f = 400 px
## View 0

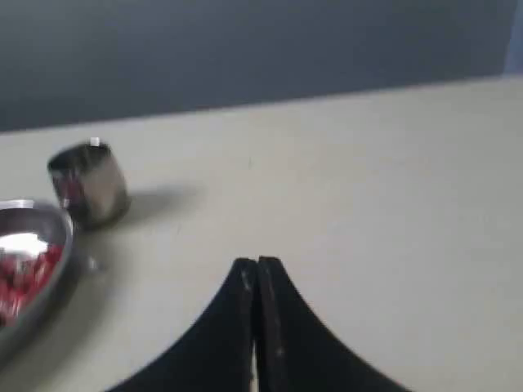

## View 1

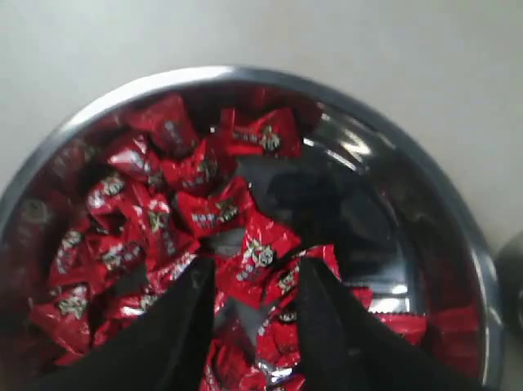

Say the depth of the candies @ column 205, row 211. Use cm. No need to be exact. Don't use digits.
Twenty centimetres.
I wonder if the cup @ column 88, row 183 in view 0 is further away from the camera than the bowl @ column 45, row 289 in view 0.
Yep.
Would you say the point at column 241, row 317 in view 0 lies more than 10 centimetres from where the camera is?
Nope.
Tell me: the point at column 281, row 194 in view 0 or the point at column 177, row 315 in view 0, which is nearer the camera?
The point at column 177, row 315 in view 0.
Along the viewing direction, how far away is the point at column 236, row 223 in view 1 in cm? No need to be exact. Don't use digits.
Twenty centimetres.
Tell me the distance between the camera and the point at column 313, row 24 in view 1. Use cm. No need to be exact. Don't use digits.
Twenty-two centimetres.
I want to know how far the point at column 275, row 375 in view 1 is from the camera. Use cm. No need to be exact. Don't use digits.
Nineteen centimetres.
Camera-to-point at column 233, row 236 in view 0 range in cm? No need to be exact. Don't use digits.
Forty-two centimetres.
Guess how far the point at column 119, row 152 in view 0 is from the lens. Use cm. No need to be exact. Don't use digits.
Sixty-three centimetres.
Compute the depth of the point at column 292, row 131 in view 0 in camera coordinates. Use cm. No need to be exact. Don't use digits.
Sixty-one centimetres.
